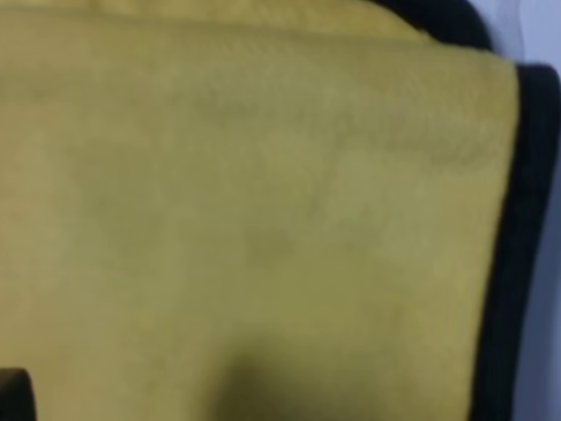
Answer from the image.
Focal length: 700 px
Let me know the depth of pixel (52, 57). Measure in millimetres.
About 171 millimetres.
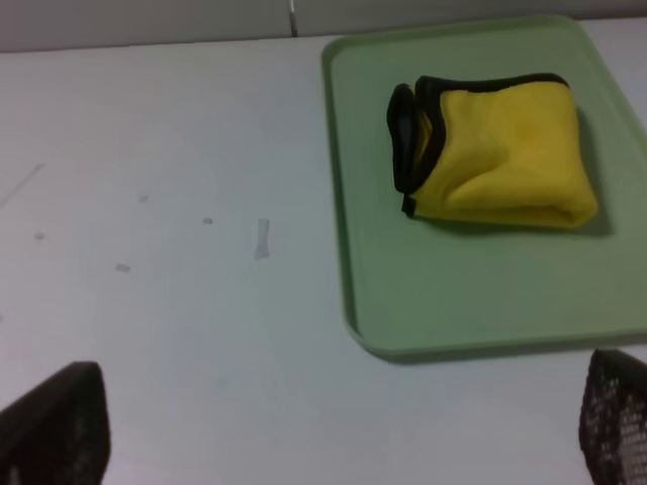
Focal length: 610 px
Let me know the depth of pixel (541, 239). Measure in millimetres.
About 469 millimetres.
